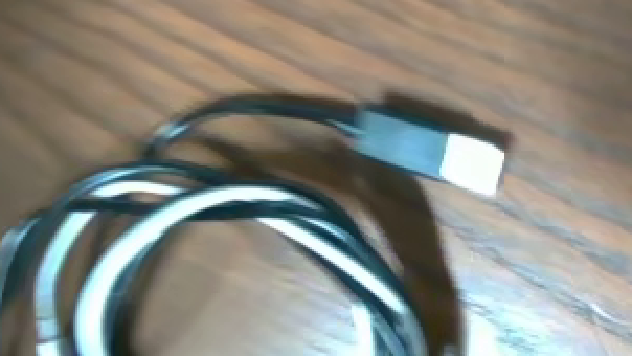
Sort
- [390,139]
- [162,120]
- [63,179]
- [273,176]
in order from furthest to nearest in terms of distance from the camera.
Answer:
[63,179], [162,120], [273,176], [390,139]

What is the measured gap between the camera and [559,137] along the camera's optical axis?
16.9 cm

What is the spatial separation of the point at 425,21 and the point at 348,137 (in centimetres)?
3.9

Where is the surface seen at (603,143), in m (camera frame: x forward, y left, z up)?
(0.164, -0.072, 0.009)

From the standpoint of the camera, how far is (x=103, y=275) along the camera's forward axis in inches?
8.30

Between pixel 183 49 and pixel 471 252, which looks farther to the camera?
pixel 183 49

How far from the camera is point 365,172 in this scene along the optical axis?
0.638 ft

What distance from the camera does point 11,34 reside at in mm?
262

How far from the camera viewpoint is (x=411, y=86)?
0.616 ft

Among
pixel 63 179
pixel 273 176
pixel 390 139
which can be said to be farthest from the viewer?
pixel 63 179

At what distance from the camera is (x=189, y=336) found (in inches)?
8.85

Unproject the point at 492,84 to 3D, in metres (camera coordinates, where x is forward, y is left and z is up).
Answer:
(0.177, -0.047, 0.024)

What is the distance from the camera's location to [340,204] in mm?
198

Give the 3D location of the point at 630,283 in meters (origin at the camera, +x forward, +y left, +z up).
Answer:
(0.161, -0.078, -0.026)

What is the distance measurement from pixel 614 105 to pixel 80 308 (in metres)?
0.169

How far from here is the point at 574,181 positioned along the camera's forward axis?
16.7 cm

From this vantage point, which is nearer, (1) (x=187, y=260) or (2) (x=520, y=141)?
(2) (x=520, y=141)

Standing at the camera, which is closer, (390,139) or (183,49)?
(390,139)

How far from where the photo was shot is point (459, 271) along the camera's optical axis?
7.14 inches

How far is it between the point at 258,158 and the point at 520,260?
0.085 metres

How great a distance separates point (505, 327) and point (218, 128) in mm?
106

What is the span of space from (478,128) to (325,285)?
0.064m

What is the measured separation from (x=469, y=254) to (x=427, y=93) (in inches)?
1.78
